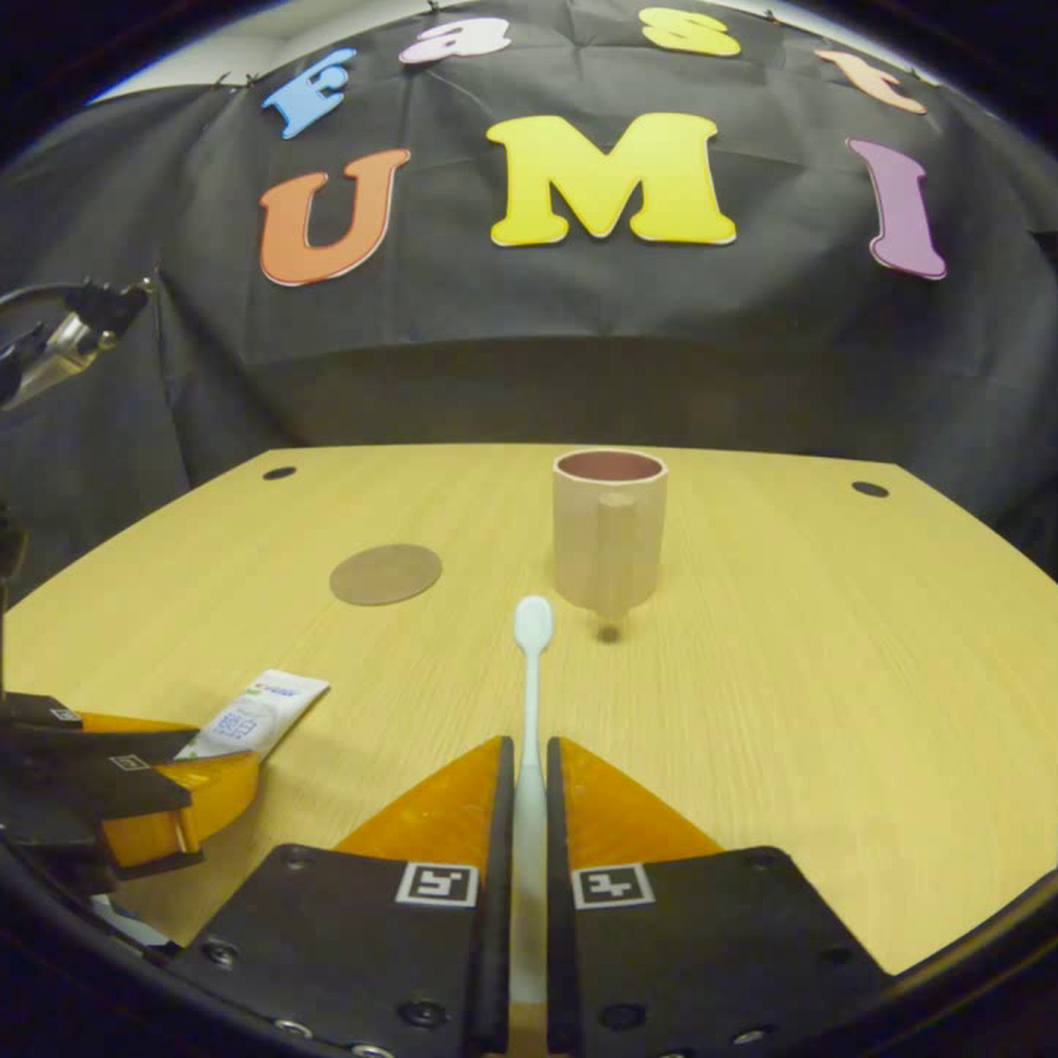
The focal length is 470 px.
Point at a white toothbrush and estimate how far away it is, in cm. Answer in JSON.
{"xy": [531, 614], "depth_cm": 20.0}
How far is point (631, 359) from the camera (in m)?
0.58
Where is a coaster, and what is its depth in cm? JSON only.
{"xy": [393, 570], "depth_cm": 36.3}
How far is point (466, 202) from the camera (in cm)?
51.8
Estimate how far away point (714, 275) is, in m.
0.50
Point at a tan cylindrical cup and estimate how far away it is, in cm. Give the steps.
Pixel: (589, 556)
Edge pixels: (554, 536), (661, 536)
Size in pixels = 661 − 554 = 107 px
Real size ≈ 6.9 cm
Distance from the camera = focal length × real size / size in pixels = 470 × 6.9 / 107 = 30.3 cm
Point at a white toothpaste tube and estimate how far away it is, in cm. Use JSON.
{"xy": [256, 717], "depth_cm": 18.9}
